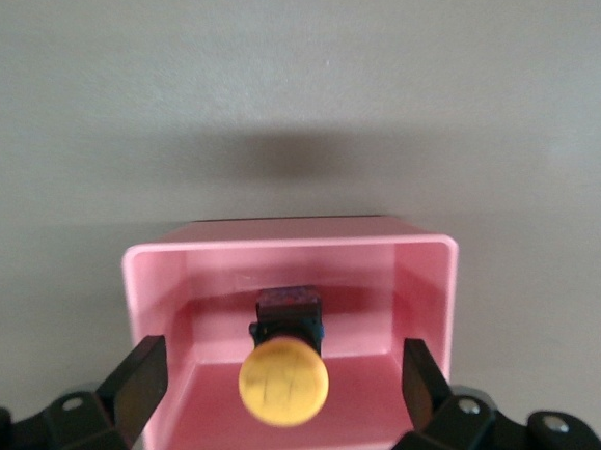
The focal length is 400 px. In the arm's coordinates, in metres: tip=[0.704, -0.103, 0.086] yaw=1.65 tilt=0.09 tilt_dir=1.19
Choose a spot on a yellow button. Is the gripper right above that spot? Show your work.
Yellow button: at (283, 376)
Where the gripper would land: (288, 339)
Error right in the image ≈ -0.002 m
Error up in the image ≈ -0.012 m
Image right, in the arm's axes = (cos(yaw), sin(yaw)) = (cos(1.65), sin(1.65)) = (-0.079, 0.997)
Image up, in the arm's axes = (-sin(yaw), cos(yaw)) = (-0.997, -0.079)
Move = error right × image right + error up × image up = -0.002 × (-0.079, 0.997) + (-0.012) × (-0.997, -0.079) = (0.012, -0.001) m
Goal = tip + move = (0.704, -0.103) + (0.012, -0.001) = (0.716, -0.104) m
Distance to move = √(0.012² + (-0.001)²) = 0.012 m
Lined up (within 0.02 m)? 0.012 < 0.02, so yes
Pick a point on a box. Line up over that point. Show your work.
Box: at (382, 274)
Where the gripper would land: (288, 339)
Error right in the image ≈ 0.061 m
Error up in the image ≈ -0.001 m
Image right, in the arm's axes = (cos(yaw), sin(yaw)) = (cos(1.65), sin(1.65)) = (-0.079, 0.997)
Image up, in the arm's axes = (-sin(yaw), cos(yaw)) = (-0.997, -0.079)
Move = error right × image right + error up × image up = 0.061 × (-0.079, 0.997) + (-0.001) × (-0.997, -0.079) = (-0.004, 0.061) m
Goal = tip + move = (0.704, -0.103) + (-0.004, 0.061) = (0.700, -0.042) m
Distance to move = √((-0.004)² + 0.061²) = 0.061 m
Lined up already (within 0.02 m)? 0.061 ≥ 0.02, so no
